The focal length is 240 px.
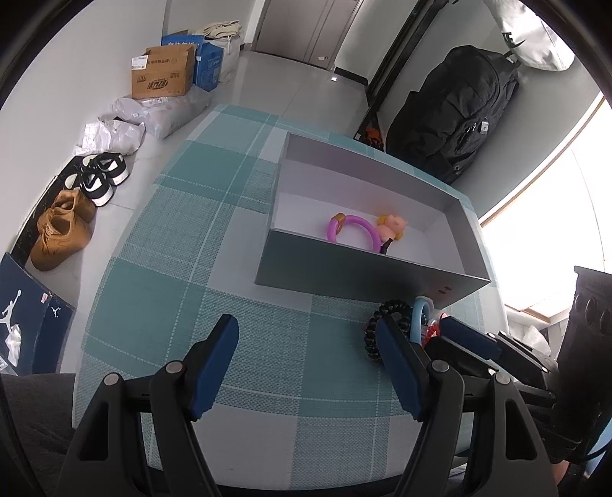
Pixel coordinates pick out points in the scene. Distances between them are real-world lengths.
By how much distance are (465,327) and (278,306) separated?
13.9cm

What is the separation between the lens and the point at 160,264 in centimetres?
13.9

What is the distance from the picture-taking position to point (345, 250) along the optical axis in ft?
0.388

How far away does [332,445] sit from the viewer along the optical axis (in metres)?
0.117

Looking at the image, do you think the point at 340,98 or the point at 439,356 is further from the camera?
the point at 340,98

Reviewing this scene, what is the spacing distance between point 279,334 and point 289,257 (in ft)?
0.175

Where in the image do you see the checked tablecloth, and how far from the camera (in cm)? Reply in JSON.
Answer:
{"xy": [160, 275], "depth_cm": 13.6}

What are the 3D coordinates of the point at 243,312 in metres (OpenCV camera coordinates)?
(-0.040, 0.033, 0.146)

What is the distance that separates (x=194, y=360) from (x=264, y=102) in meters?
1.356

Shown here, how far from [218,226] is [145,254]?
0.194 feet

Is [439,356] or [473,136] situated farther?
[473,136]

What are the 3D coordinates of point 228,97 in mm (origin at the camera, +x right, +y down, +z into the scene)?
(-415, -888, 1004)

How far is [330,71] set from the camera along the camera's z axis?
173.9 centimetres

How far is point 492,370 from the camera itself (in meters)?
0.091

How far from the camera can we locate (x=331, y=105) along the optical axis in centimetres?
127.9

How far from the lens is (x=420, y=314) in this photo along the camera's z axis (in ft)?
0.457

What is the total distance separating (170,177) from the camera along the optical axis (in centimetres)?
17.3

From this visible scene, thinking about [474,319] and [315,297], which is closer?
[315,297]
